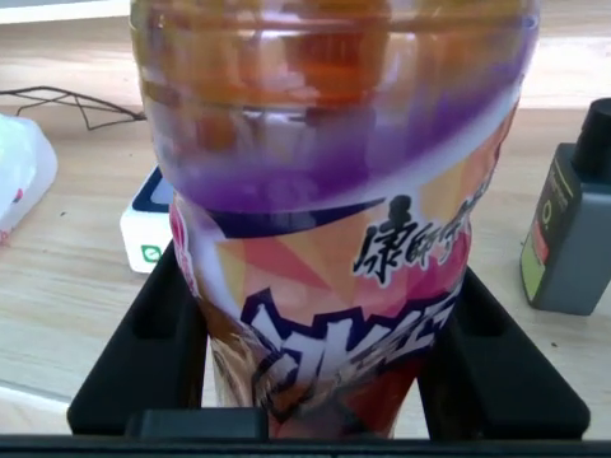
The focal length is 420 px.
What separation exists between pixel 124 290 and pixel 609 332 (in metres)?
0.37

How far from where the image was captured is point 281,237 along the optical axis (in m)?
0.07

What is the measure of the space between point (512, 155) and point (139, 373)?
0.51 metres

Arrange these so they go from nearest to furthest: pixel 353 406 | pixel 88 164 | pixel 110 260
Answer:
pixel 353 406, pixel 110 260, pixel 88 164

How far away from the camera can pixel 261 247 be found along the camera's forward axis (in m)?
0.07

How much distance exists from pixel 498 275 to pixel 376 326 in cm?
30.4

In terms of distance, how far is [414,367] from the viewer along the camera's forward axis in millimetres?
89

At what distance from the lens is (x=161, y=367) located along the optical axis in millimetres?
73

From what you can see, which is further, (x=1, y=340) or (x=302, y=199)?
(x=1, y=340)

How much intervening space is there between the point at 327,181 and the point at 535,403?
0.05 metres

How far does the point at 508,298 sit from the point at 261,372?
0.958ft

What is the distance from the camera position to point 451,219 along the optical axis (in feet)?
0.23

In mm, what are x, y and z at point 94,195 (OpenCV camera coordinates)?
(-253, -40, 481)

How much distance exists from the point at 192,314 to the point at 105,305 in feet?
0.98

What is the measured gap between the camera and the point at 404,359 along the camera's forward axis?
8.5cm

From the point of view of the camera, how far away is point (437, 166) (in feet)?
0.21

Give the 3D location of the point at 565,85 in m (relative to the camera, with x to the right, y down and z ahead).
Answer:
(0.339, -0.188, 0.570)

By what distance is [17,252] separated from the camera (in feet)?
1.32

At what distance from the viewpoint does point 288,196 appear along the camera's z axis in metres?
0.06

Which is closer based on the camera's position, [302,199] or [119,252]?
[302,199]

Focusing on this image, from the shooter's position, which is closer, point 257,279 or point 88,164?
point 257,279

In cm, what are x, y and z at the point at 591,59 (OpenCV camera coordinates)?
(35.5, -21.2, 54.5)

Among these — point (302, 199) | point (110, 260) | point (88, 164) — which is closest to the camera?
point (302, 199)
